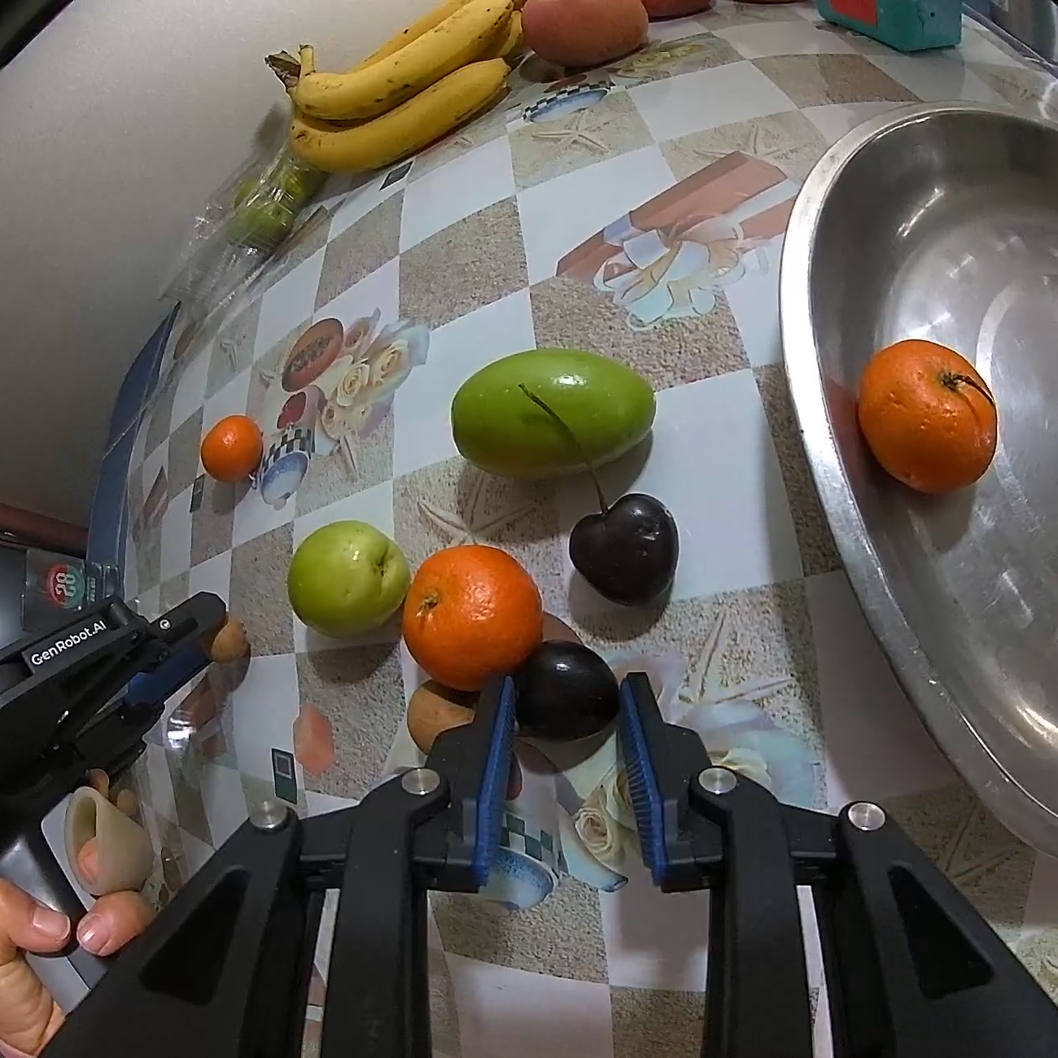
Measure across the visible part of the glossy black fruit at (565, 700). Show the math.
Physical size ~ 2.6 cm
Edges: (565, 640), (565, 740)
Size in pixels = 740 - 640 = 100 px
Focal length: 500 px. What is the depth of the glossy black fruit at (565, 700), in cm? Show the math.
Depth = focal length * physical size / size in pixels = 500 * 2.6 / 100 = 13.0 cm
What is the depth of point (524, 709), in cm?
12.4
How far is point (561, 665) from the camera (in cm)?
12.1
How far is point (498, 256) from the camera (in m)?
0.175
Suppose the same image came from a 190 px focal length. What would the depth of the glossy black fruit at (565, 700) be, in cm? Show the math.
Depth = focal length * physical size / size in pixels = 190 * 2.6 / 100 = 4.9 cm
